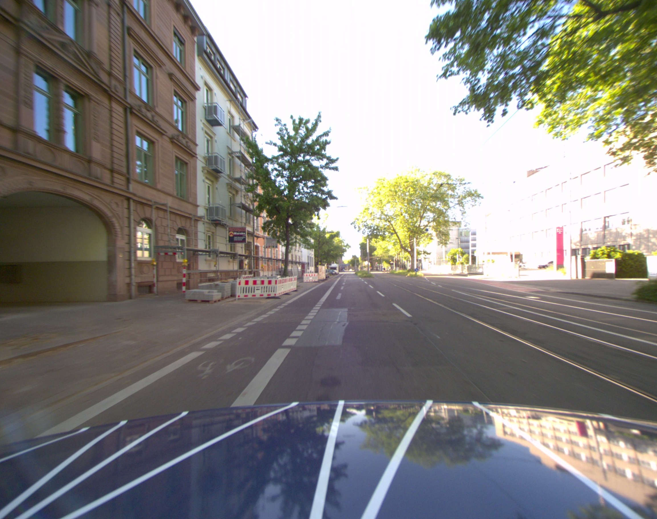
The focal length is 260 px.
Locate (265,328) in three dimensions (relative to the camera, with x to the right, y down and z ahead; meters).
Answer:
(-1.81, 2.02, 7.68)

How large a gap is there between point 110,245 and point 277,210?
10579 millimetres

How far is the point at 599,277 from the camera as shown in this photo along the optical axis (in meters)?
21.5

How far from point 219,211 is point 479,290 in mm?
17100

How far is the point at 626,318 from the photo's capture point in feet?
21.7

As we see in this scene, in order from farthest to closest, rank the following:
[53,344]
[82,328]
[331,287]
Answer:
[331,287] → [82,328] → [53,344]

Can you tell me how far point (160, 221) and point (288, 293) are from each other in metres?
8.07

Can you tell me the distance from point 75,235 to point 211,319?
24.6 feet

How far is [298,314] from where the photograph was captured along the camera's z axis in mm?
9681

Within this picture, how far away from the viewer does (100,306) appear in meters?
10.4

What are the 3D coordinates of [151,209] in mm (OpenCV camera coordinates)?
(-8081, -2266, 12607)

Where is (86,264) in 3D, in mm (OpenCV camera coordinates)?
(-9831, 240, 11227)

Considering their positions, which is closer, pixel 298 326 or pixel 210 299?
pixel 298 326

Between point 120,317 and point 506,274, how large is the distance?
38.3 meters

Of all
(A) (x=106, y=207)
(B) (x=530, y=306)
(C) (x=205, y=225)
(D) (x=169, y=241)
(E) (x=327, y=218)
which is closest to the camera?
(B) (x=530, y=306)

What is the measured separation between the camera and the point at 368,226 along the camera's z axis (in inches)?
2059

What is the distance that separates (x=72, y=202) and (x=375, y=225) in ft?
150

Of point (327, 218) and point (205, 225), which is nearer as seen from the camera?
point (205, 225)

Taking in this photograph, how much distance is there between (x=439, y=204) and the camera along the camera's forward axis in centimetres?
5369

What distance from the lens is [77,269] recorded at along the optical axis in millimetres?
11234

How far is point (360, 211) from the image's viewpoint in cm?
5090

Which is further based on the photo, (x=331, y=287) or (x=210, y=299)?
(x=331, y=287)

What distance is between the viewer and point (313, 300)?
535 inches
